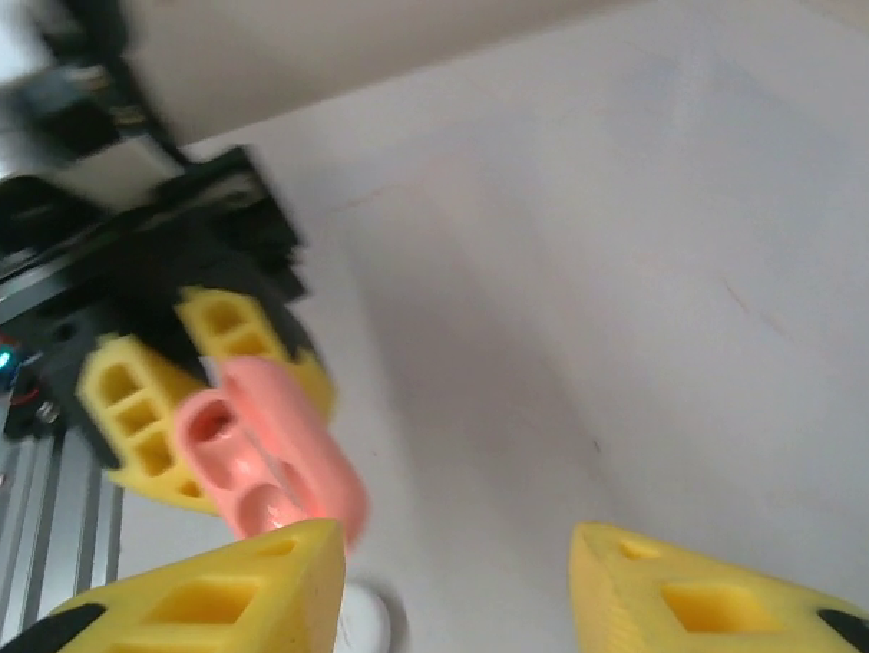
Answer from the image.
Within 3 centimetres, is the end effector aimed at the salmon-pink charging case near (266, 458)? True or false? Answer: False.
If I'm looking through this camera, how far away is the salmon-pink charging case? Answer: 15.5 centimetres or so.
